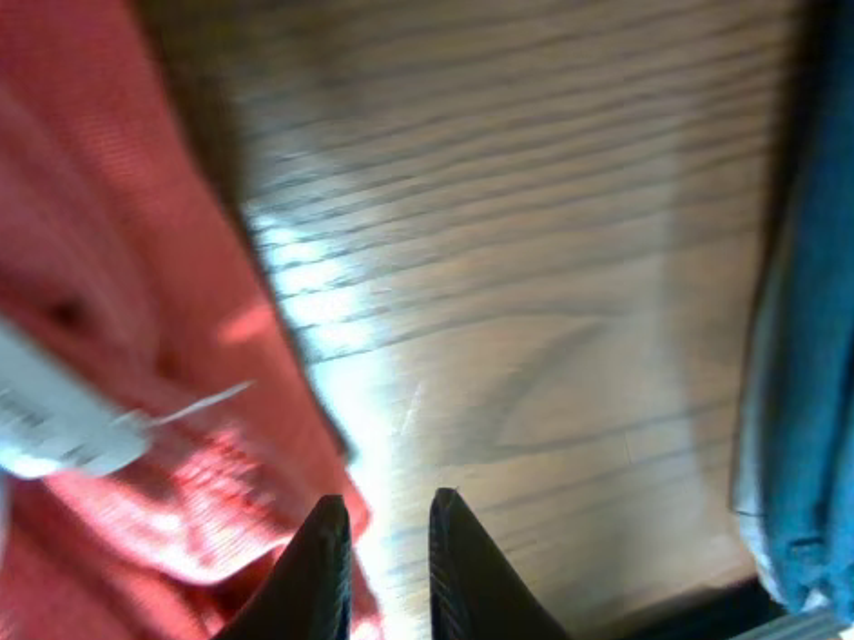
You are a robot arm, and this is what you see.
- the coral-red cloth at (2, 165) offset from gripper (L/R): 63 mm to the left
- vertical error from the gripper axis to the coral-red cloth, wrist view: 55 mm up
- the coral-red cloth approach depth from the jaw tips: 26 mm
